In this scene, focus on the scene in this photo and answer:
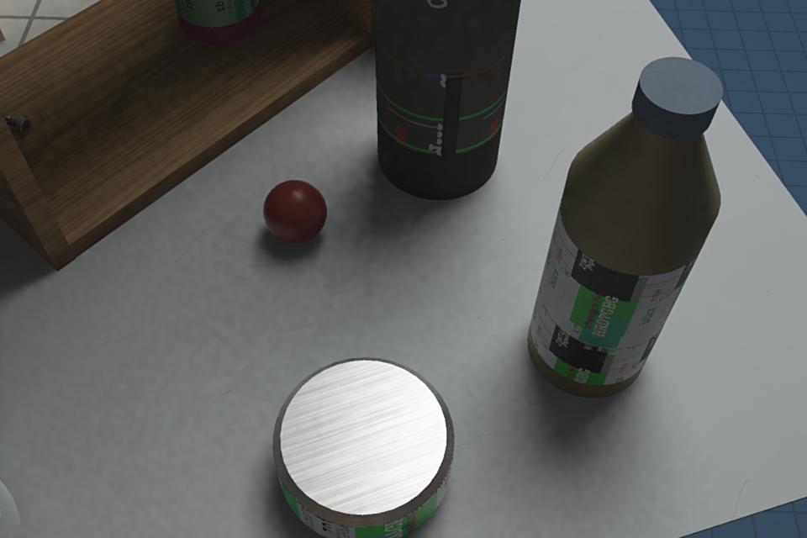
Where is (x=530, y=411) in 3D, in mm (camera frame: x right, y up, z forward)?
(66, -74, 448)

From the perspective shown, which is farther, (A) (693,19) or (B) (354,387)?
(A) (693,19)

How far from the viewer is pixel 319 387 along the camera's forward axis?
16.37 inches

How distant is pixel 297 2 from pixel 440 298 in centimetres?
26.0

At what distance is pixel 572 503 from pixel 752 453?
0.319 feet

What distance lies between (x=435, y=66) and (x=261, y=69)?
17.5 centimetres

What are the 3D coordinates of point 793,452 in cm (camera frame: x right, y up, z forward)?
(19.7, -9.2, 43.7)

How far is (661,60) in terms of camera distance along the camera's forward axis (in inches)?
12.73

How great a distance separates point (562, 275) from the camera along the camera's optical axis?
15.38 inches

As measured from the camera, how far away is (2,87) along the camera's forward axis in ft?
1.846

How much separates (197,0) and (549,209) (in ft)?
0.862

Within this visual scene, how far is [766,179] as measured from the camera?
54.1cm

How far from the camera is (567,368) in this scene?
0.437 m

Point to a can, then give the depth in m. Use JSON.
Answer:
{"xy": [364, 449], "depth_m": 0.398}

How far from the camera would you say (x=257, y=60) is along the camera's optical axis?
1.903 ft

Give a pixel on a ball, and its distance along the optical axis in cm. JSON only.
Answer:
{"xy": [294, 211], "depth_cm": 48.1}

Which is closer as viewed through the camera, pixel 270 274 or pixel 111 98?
pixel 270 274

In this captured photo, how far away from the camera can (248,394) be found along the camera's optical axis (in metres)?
0.452

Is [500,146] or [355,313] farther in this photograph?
[500,146]
